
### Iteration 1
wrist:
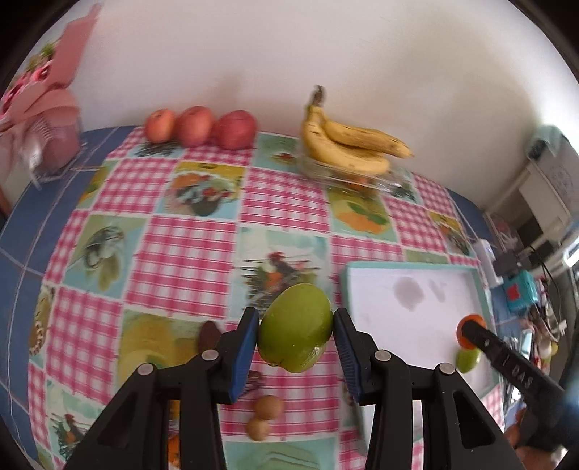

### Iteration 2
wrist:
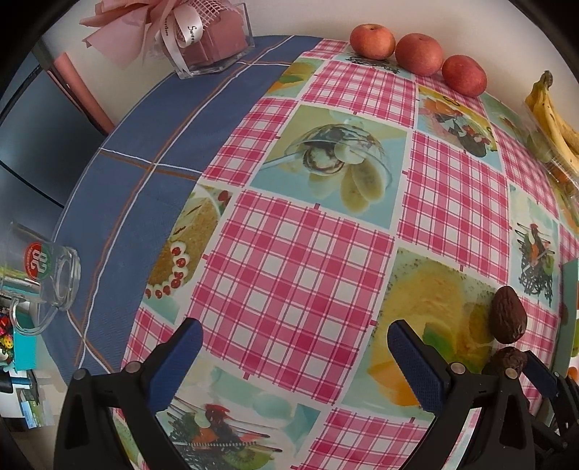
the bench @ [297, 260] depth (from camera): 15.2 cm
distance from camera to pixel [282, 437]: 11.6 cm
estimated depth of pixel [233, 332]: 14.2 cm
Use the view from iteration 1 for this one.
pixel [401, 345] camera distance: 24.4 cm
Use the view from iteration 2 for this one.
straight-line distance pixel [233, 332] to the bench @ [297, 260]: 6.6 cm
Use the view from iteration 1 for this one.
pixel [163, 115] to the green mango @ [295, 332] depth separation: 19.9 cm
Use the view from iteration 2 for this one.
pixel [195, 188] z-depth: 18.0 cm
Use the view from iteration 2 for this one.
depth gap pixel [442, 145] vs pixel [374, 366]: 4.1 cm
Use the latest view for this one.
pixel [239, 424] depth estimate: 12.1 cm
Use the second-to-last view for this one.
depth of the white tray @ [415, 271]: 29.7 cm
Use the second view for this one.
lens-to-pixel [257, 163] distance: 18.0 cm
